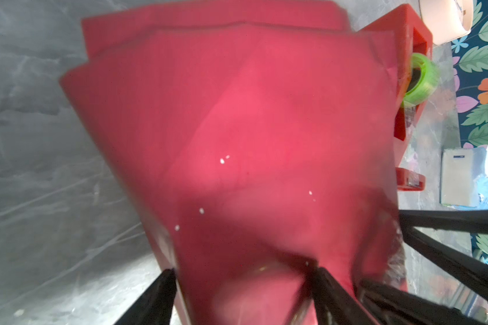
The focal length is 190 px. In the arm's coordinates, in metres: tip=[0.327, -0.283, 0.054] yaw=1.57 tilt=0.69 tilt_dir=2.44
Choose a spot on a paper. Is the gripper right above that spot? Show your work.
Paper: pixel (249, 114)
Going straight down, the gripper lands at: (244, 281)
Offset right in the picture ≈ -0.013 m (measured in the arm's xy plane; from this camera angle, the point appears right of the landing spot)
Offset up in the picture ≈ 0.067 m
Picture right, in the arm's axes = (cos(yaw), sin(yaw)) = (cos(1.57), sin(1.57)) = (0.001, 1.000)
Picture up, in the arm's axes = (-sin(yaw), cos(yaw)) = (-1.000, 0.001)
Move = offset right × picture right + offset up × picture up = -0.013 × (0.001, 1.000) + 0.067 × (-1.000, 0.001) = (-0.067, -0.013) m
Goal = tip + move = (0.327, -0.283) + (-0.067, -0.013) = (0.260, -0.296) m
Distance to move = √((-0.067)² + (-0.013)²) = 0.068 m
Lined up (within 0.02 m)? 0.068 ≥ 0.02, so no
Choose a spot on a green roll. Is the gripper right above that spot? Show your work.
Green roll: pixel (420, 77)
Going straight down, the gripper lands at: (244, 281)
Offset right in the picture ≈ 0.154 m
Offset up in the picture ≈ 0.122 m
Picture right, in the arm's axes = (cos(yaw), sin(yaw)) = (cos(1.57), sin(1.57)) = (0.001, 1.000)
Picture up, in the arm's axes = (-sin(yaw), cos(yaw)) = (-1.000, 0.001)
Move = offset right × picture right + offset up × picture up = 0.154 × (0.001, 1.000) + 0.122 × (-1.000, 0.001) = (-0.122, 0.154) m
Goal = tip + move = (0.327, -0.283) + (-0.122, 0.154) = (0.205, -0.129) m
Distance to move = √((-0.122)² + 0.154²) = 0.196 m
Lined up (within 0.02 m)? 0.196 ≥ 0.02, so no
